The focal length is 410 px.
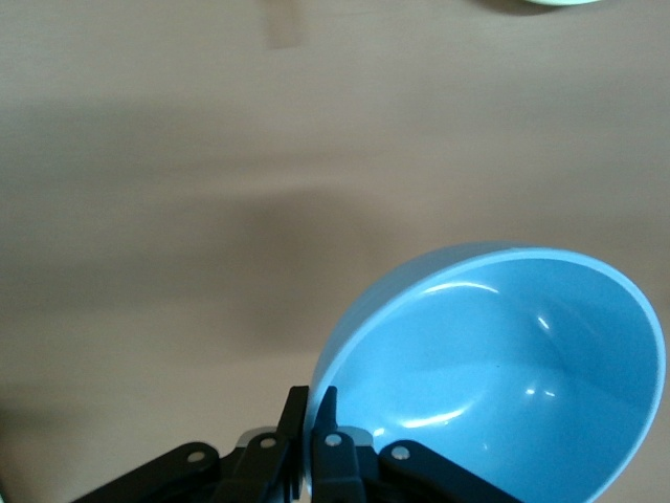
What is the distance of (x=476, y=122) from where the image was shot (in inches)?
11.41

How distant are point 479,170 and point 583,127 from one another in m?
0.085

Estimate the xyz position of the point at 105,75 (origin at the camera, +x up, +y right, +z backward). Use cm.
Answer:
(10.9, -14.1, -24.3)

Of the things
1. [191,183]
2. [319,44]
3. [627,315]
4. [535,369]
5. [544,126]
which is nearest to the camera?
[627,315]

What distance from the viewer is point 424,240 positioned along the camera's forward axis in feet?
1.058

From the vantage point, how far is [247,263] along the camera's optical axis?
12.07 inches

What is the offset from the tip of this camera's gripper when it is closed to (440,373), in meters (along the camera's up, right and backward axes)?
(0.010, 0.055, -0.014)

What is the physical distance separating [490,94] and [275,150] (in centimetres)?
15.5

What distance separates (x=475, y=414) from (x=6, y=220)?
310 millimetres

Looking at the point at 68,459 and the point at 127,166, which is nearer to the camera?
the point at 127,166

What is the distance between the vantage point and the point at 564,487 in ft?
0.521

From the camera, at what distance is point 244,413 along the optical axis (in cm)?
36.6

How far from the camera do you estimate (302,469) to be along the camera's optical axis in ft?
0.440

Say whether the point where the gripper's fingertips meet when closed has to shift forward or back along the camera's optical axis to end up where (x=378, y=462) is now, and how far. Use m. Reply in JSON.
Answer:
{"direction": "back", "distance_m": 0.055}

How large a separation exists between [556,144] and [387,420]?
0.813 feet

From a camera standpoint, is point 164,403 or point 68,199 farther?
point 164,403

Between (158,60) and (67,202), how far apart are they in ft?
0.369

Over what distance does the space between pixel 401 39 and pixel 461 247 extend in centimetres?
18.5

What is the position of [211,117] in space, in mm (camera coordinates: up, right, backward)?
(89, -82, -262)

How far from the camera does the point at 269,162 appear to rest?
0.279m

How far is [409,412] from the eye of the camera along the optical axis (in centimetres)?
18.2

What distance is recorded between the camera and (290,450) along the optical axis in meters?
0.119

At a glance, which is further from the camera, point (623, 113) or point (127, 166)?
point (623, 113)

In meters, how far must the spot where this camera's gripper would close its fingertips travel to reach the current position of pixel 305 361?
0.191

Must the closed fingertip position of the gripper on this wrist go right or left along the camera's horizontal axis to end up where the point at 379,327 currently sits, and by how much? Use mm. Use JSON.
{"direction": "right", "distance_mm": 28}

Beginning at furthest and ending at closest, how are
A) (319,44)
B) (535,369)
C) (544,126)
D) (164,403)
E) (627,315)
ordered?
(164,403)
(544,126)
(319,44)
(535,369)
(627,315)

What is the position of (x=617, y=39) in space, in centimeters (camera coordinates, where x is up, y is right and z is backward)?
(15.1, 19.5, -28.1)
